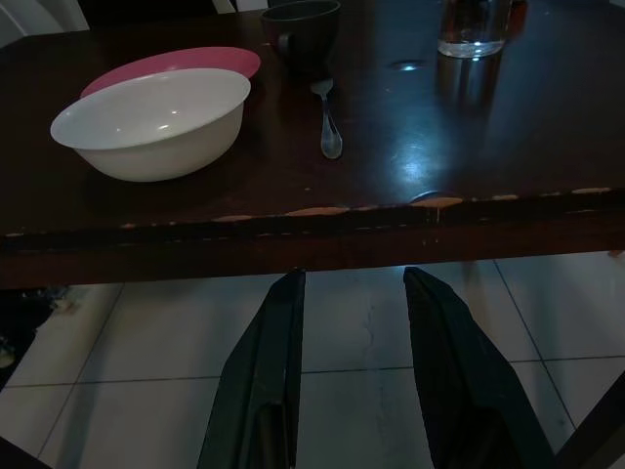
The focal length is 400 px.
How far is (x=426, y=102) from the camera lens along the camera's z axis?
35.9 centimetres

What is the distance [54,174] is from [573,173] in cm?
38.6

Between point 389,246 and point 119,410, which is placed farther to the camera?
point 119,410

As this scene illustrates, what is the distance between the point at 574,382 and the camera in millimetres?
889

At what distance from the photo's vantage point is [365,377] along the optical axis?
0.95 metres

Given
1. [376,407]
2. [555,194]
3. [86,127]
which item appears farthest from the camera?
[376,407]

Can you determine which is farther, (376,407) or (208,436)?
(376,407)

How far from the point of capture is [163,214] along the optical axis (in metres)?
0.27

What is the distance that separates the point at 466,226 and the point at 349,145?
111mm

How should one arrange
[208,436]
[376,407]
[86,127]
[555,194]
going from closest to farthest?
1. [208,436]
2. [555,194]
3. [86,127]
4. [376,407]

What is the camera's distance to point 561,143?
28.3 cm

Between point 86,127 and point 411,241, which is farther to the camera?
point 86,127

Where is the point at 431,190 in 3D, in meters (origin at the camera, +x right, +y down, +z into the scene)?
(0.075, -0.025, 0.252)

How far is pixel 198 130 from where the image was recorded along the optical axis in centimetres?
25.8

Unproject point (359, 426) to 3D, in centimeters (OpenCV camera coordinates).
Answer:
(10.5, 41.6, 85.7)

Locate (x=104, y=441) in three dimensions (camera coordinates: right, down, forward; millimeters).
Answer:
(-459, 468, 901)

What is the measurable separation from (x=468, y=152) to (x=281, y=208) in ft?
0.46

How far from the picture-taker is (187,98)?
362 mm

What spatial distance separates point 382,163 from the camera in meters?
0.28

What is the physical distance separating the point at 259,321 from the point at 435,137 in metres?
0.26

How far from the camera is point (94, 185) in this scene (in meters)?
0.31

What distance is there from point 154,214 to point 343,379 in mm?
791

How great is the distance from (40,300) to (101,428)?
19.22 inches
